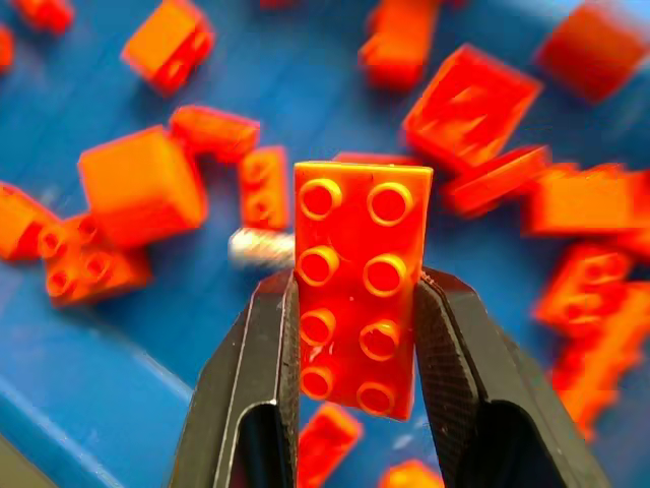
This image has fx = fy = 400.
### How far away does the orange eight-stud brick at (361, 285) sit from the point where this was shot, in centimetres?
approximately 9.4 centimetres

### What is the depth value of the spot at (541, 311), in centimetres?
approximately 14.9 centimetres

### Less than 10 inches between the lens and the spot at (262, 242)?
yes

